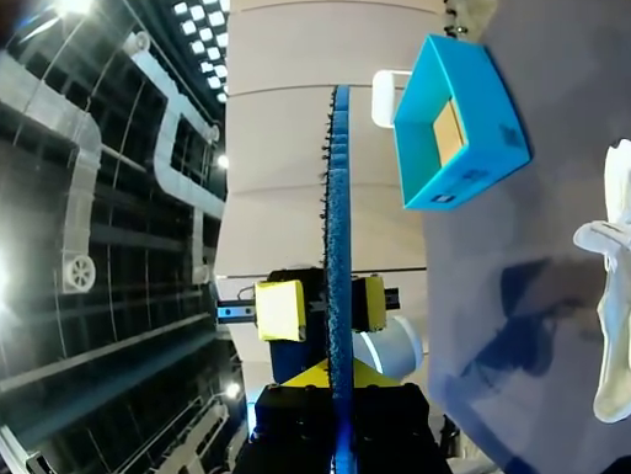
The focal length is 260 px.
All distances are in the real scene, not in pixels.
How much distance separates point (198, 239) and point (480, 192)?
603.2 centimetres

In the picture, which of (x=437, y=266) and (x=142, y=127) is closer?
(x=437, y=266)

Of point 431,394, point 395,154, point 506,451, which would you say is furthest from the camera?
point 395,154

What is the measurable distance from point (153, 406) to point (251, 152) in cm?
507.3

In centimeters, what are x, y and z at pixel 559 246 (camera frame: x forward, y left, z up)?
(26.6, -37.0, -0.2)

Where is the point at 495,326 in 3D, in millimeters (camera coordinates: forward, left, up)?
(437, -386, -187)

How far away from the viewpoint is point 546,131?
26.7 cm

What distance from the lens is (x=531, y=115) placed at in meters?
0.29

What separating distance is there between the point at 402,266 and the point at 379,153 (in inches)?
33.48

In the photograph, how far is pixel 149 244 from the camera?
424.1 centimetres

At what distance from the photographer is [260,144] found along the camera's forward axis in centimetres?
185.4

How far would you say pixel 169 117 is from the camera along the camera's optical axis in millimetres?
4254

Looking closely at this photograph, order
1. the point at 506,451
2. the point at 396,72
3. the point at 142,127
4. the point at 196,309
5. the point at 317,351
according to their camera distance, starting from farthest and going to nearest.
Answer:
the point at 196,309 → the point at 142,127 → the point at 396,72 → the point at 506,451 → the point at 317,351

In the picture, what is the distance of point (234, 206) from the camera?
73.66 inches

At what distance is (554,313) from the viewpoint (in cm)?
26.5

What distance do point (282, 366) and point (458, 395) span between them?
2.212ft

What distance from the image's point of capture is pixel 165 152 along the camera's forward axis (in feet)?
14.38

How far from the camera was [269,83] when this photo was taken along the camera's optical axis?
1748 mm

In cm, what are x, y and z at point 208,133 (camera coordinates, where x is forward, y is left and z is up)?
(557.5, 262.3, 253.6)

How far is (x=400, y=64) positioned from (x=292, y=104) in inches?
35.73

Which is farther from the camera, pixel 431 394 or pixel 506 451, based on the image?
pixel 431 394

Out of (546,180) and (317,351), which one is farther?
(546,180)

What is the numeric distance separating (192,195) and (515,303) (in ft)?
19.89
